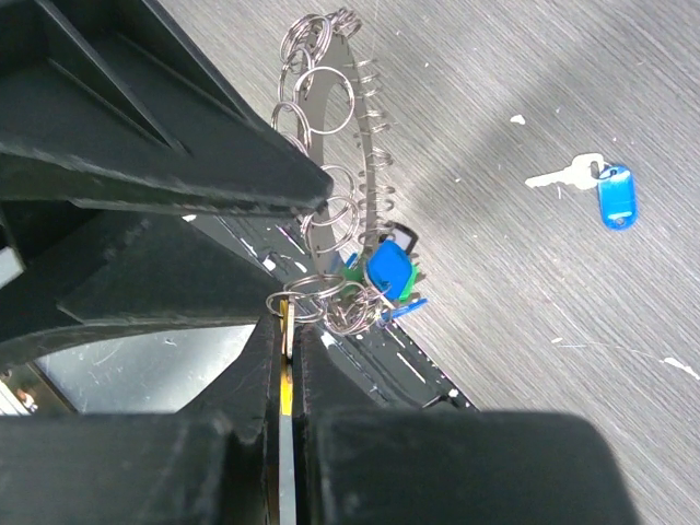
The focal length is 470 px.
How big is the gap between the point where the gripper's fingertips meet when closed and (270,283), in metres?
0.025

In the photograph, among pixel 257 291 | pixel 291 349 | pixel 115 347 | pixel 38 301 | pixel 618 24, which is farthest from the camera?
pixel 115 347

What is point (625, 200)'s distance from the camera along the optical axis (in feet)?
1.223

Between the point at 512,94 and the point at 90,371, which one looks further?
the point at 90,371

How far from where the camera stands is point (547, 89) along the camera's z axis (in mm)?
369

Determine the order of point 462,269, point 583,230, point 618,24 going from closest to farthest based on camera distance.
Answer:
point 618,24 → point 583,230 → point 462,269

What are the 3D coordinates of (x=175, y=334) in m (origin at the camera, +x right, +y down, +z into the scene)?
(-0.201, 0.083, 0.526)

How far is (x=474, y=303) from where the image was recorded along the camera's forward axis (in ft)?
1.406

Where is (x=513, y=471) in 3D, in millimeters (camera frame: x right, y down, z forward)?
(11, 14, 33)

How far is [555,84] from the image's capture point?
0.367 metres

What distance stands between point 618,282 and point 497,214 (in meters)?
0.106

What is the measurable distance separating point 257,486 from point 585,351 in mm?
418

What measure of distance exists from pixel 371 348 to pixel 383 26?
0.936 ft

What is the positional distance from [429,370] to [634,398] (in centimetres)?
16.7

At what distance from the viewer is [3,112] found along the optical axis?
0.317 feet

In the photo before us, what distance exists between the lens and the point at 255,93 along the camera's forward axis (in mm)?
428

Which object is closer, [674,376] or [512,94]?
[512,94]

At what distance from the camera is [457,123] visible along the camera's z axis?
0.392 metres

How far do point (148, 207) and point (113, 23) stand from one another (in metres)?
0.053

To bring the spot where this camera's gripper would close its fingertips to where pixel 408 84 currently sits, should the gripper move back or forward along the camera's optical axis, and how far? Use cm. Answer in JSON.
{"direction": "forward", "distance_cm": 24.5}

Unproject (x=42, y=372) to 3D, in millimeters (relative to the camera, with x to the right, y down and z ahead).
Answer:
(-428, 153, 610)

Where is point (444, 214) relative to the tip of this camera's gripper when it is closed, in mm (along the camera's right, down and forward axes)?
(98, -60, 267)

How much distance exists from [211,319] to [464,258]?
1.000ft

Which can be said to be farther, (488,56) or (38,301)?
(488,56)

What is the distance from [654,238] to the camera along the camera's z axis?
379 millimetres

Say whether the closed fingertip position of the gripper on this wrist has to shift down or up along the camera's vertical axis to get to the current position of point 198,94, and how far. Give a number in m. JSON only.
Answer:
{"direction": "up", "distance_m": 0.064}

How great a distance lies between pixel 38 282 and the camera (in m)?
0.139
